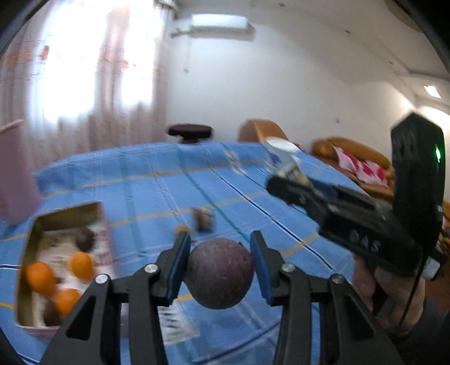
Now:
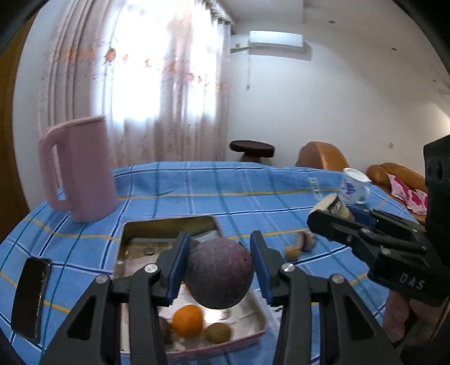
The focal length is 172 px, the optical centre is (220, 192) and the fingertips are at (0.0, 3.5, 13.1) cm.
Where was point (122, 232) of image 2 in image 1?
[32, 227]
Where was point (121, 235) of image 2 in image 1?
[31, 230]
